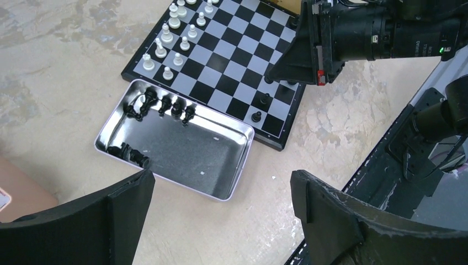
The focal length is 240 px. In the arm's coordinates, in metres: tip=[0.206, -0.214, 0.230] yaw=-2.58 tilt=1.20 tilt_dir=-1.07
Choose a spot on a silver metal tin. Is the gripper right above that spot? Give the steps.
Silver metal tin: at (197, 152)
Going straight down, the gripper lands at: (205, 202)
Offset right in the image ~ -0.017 m
Offset up in the image ~ 0.074 m
Image right, in the arm's axes = (cos(yaw), sin(yaw)) = (cos(-2.58), sin(-2.58)) = (-0.846, -0.533)
Image up, in the arm's axes = (-sin(yaw), cos(yaw)) = (0.533, -0.846)
Move = offset right * image right + offset up * image up = -0.017 * (-0.846, -0.533) + 0.074 * (0.533, -0.846) = (0.054, -0.054) m
Target = tip + move = (0.206, -0.214) + (0.054, -0.054) = (0.260, -0.268) m
Distance to move = sqrt(0.054**2 + (-0.054)**2) = 0.076 m
Lined up (within 0.02 m)? 0.076 >= 0.02, so no
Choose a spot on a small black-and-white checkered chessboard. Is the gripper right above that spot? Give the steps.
Small black-and-white checkered chessboard: at (246, 35)
Going straight down, the gripper lands at: (205, 202)
Offset right in the image ~ 0.058 m
Offset up in the image ~ 0.295 m
Image right, in the arm's axes = (cos(yaw), sin(yaw)) = (cos(-2.58), sin(-2.58)) = (-0.846, -0.533)
Image up, in the arm's axes = (-sin(yaw), cos(yaw)) = (0.533, -0.846)
Move = offset right * image right + offset up * image up = 0.058 * (-0.846, -0.533) + 0.295 * (0.533, -0.846) = (0.108, -0.280) m
Target = tip + move = (0.206, -0.214) + (0.108, -0.280) = (0.314, -0.494) m
Distance to move = sqrt(0.108**2 + (-0.280)**2) = 0.300 m
Lined up (within 0.02 m)? 0.300 >= 0.02, so no
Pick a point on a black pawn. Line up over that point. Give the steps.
Black pawn: at (257, 115)
Going straight down, the gripper lands at: (205, 202)
Offset right in the image ~ 0.072 m
Offset up in the image ~ 0.129 m
Image right, in the arm's axes = (cos(yaw), sin(yaw)) = (cos(-2.58), sin(-2.58)) = (-0.846, -0.533)
Image up, in the arm's axes = (-sin(yaw), cos(yaw)) = (0.533, -0.846)
Move = offset right * image right + offset up * image up = 0.072 * (-0.846, -0.533) + 0.129 * (0.533, -0.846) = (0.008, -0.148) m
Target = tip + move = (0.206, -0.214) + (0.008, -0.148) = (0.214, -0.362) m
Distance to move = sqrt(0.008**2 + (-0.148)**2) = 0.148 m
Lined up to begin with (within 0.02 m)? 0.148 >= 0.02, so no
